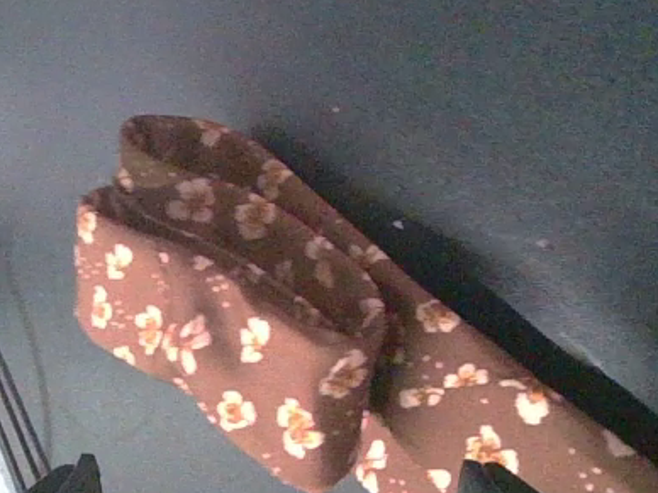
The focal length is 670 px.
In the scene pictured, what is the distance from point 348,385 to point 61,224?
0.212 metres

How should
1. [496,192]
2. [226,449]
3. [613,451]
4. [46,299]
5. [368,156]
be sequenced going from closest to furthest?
[613,451], [496,192], [368,156], [226,449], [46,299]

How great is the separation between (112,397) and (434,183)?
183 mm

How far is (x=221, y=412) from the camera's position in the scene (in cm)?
13.4

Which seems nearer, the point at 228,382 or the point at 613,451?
the point at 613,451

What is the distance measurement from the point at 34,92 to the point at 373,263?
0.231 metres

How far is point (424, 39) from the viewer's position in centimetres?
13.4

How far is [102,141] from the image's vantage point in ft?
0.812

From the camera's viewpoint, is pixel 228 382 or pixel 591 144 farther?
pixel 228 382

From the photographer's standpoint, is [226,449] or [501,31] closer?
[501,31]

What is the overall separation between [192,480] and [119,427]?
0.057 meters

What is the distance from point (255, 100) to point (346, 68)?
0.113 ft

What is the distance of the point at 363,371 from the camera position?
0.119 m

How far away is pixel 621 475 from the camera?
0.104m

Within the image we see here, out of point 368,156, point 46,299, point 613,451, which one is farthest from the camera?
point 46,299

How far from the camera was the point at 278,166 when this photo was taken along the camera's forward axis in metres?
0.165

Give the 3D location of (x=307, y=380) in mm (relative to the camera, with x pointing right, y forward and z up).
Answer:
(-4, 118, -24)

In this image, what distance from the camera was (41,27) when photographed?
0.287m

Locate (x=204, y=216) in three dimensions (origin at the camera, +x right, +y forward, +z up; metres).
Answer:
(-0.031, 0.164, 0.008)

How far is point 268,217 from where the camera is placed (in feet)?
0.517

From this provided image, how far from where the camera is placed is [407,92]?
5.41 inches

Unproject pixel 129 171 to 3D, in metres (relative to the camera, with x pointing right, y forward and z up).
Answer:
(-0.050, 0.162, 0.019)
